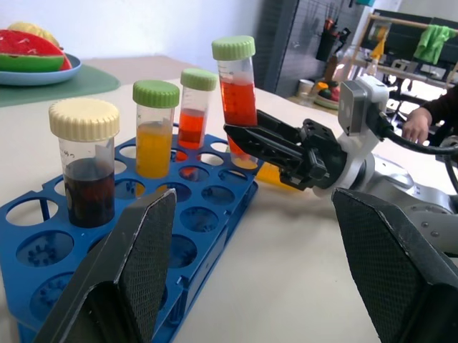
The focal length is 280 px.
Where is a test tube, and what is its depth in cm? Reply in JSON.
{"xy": [84, 124], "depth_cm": 13.9}
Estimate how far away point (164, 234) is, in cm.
9.1
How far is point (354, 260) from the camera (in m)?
0.090
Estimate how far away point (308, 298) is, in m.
0.216
